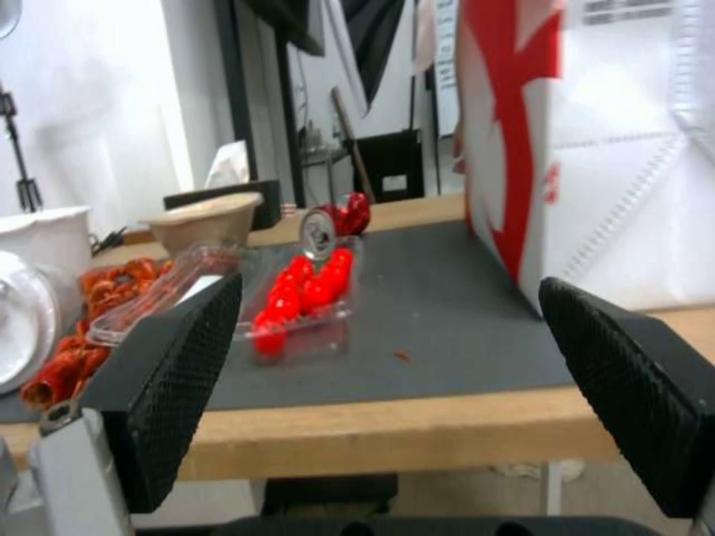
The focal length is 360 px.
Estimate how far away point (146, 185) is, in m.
0.83
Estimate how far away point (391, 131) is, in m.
2.75
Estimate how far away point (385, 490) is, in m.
1.14
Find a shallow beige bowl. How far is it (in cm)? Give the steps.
Location: (222, 218)
Opposite edges: (153, 232), (252, 218)
Size in the image = √((252 - 153)² + (232 - 218)²) = 100 px
Physical size ≈ 14.7 cm
Depth = focal length · physical size / size in the image = 360 · 14.7 / 100 = 52.9 cm
